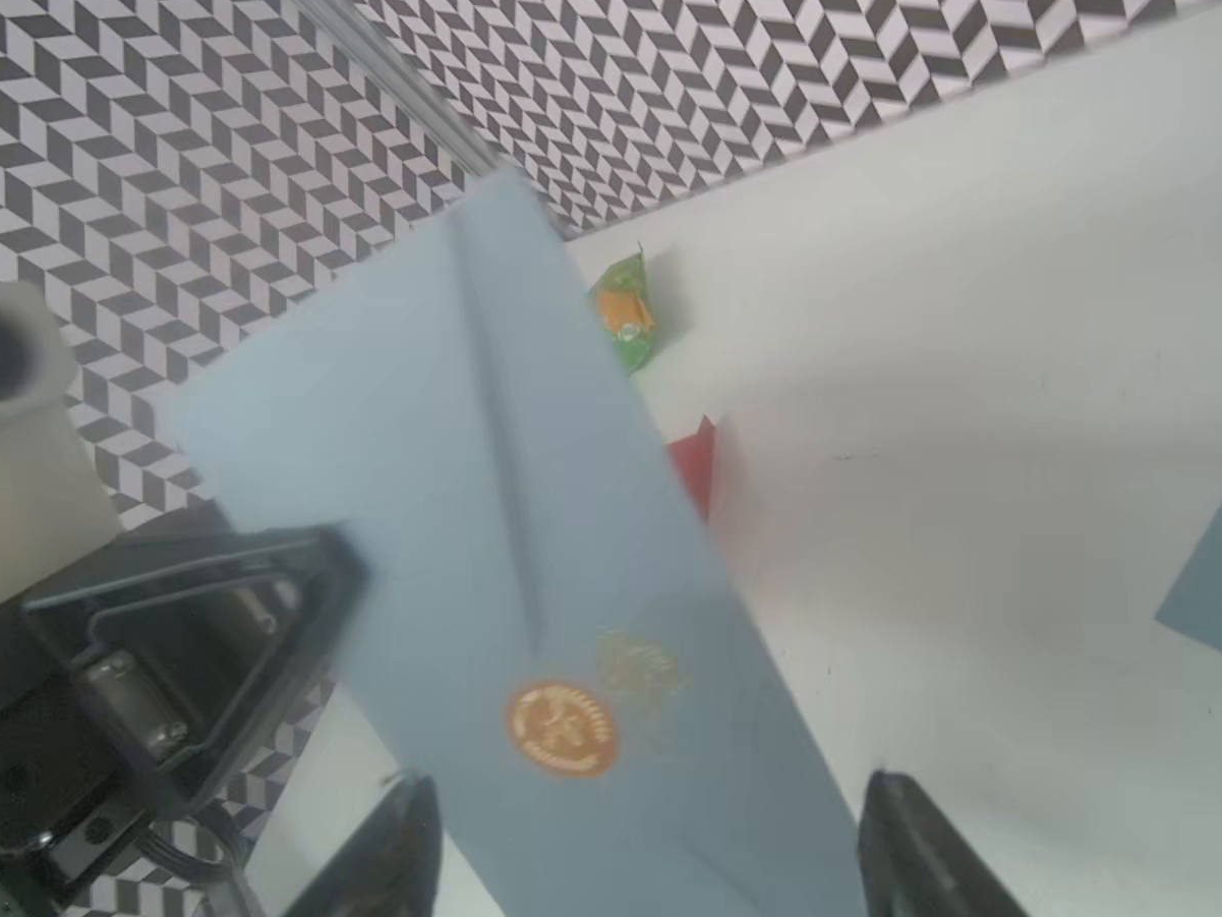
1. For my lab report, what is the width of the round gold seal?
0.026 m
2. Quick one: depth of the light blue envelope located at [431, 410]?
Roughly 0.141 m from the viewpoint.
